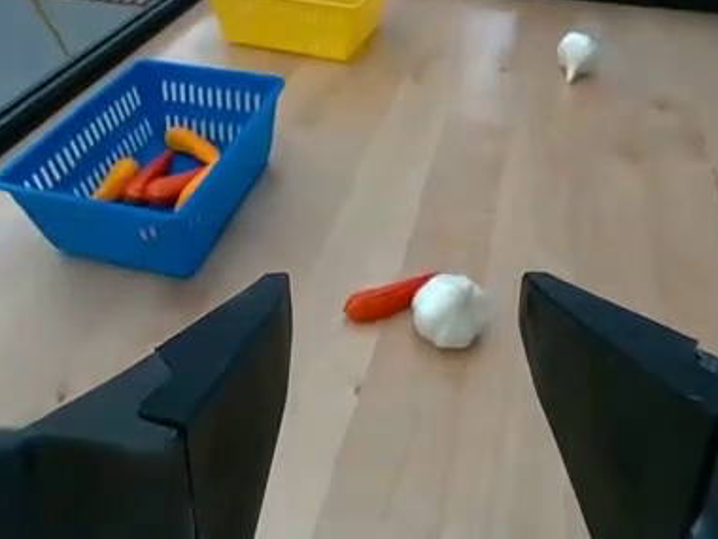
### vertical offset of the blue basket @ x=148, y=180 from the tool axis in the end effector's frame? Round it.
Move 6 cm down.

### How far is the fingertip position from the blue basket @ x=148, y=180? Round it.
I estimate 32 cm.

